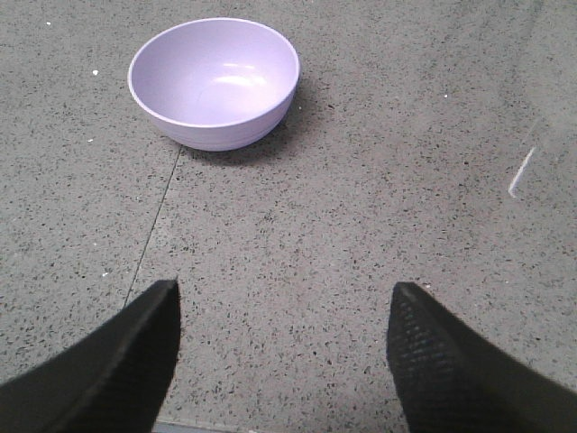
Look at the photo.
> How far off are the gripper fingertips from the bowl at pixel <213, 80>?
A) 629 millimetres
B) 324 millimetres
B)
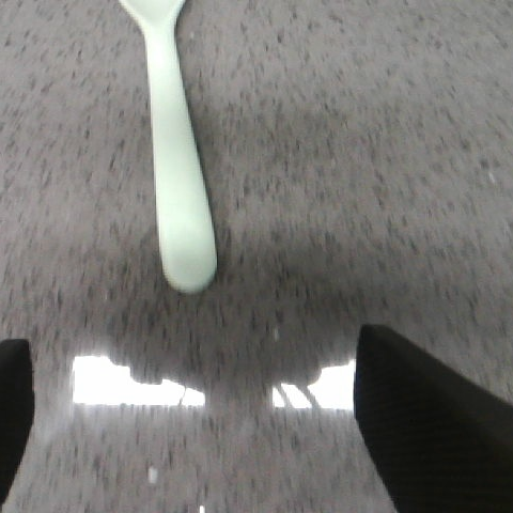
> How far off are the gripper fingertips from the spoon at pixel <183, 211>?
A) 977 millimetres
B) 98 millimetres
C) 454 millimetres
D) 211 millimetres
B)
